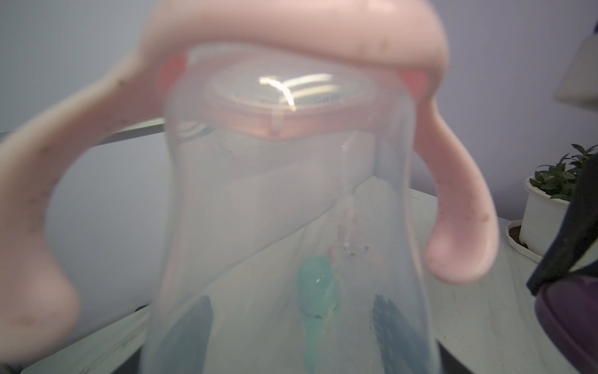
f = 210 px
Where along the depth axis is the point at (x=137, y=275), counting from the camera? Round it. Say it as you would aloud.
Fifty-one centimetres.
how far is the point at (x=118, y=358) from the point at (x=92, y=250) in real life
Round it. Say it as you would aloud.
Twenty-one centimetres.
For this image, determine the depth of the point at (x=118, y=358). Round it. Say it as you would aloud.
Forty centimetres.
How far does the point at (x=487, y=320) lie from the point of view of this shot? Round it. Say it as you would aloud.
Thirty-seven centimetres.
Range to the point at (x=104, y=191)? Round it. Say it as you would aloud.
Forty-four centimetres.
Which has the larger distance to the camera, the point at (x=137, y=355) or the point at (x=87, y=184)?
The point at (x=87, y=184).
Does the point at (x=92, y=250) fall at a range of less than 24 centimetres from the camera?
No.
